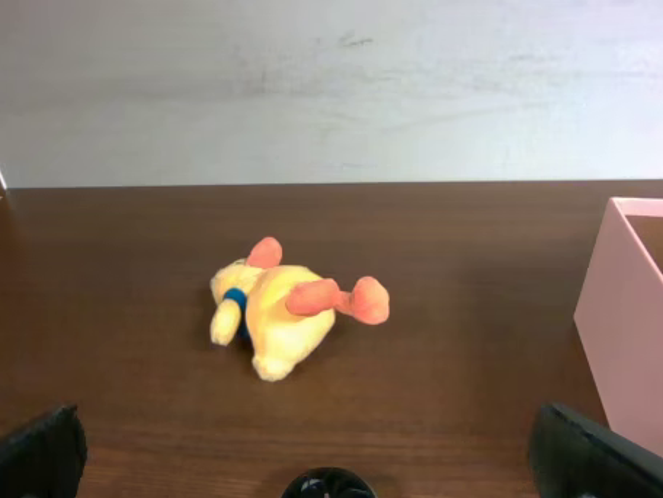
Looking at this frame, should the TCP go left to align with the plush duck? Return JSON. Answer: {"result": true}
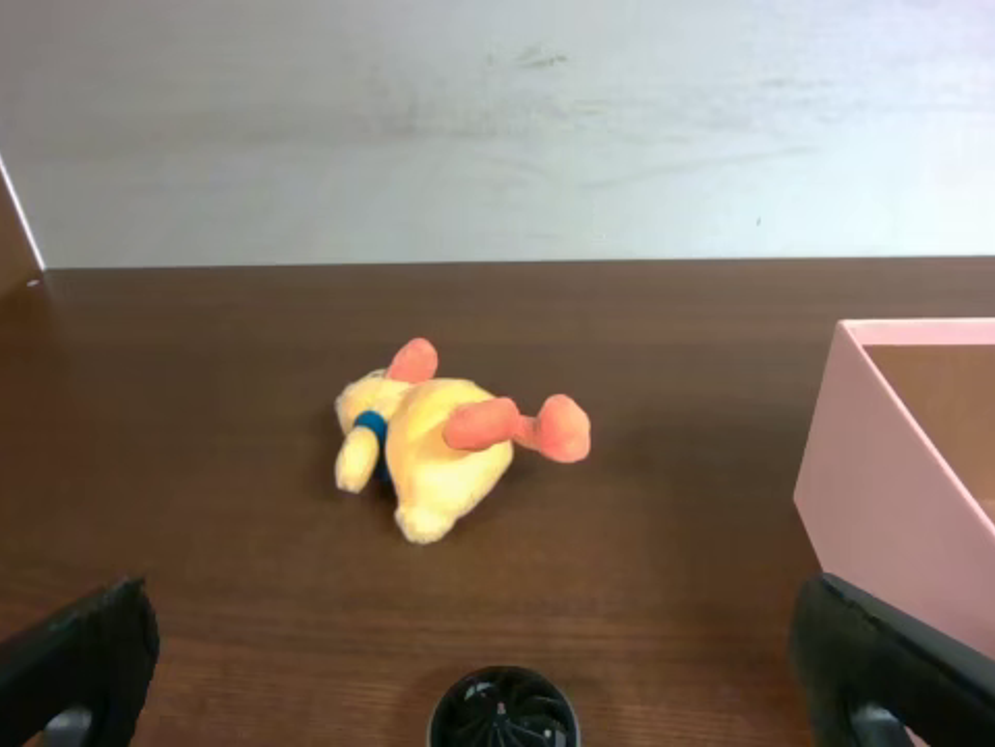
Looking at this frame, should the TCP go left to align with the plush duck? Return JSON. Answer: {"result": true}
